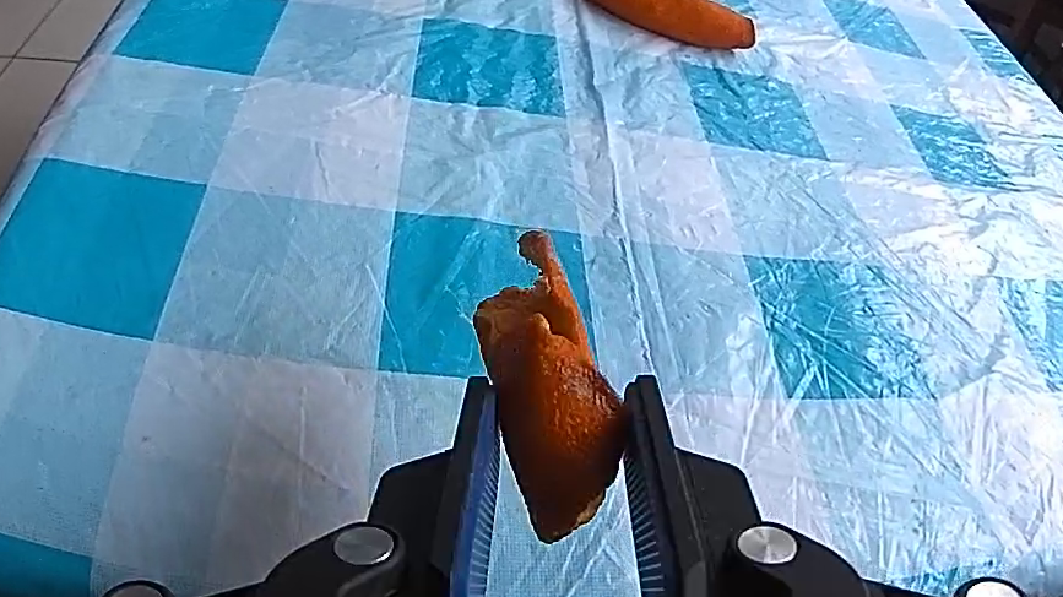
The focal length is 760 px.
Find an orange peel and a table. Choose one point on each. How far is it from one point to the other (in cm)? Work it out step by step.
Orange peel: at (553, 396), depth ≈ 11.1 cm
Table: at (927, 212), depth ≈ 27.1 cm
Offset in the image plane ≈ 14.9 cm
Depth offset = 27.1 − 11.1 = 16.0 cm
Straight-line distance = √(offset in the image plane² + depth offset²) = √(14.9² + 16.0²) = 21.9 cm
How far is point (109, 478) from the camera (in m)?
0.130
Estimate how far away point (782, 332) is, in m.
0.210
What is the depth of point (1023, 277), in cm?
25.5
